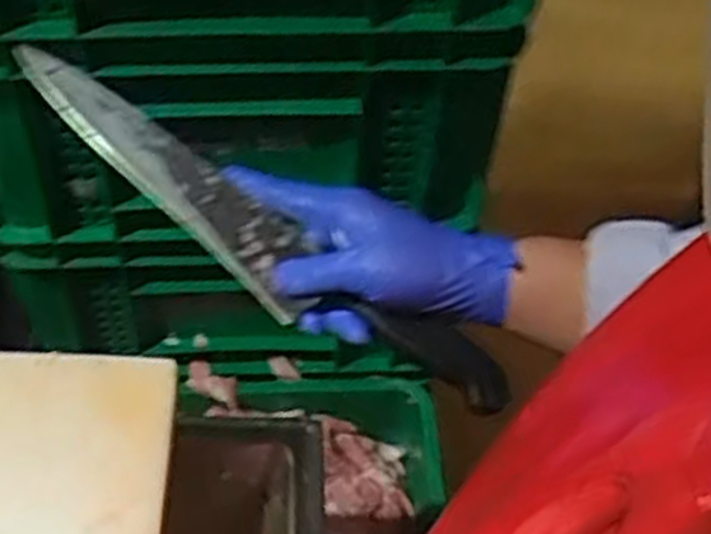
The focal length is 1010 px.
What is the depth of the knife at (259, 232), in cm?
61.3
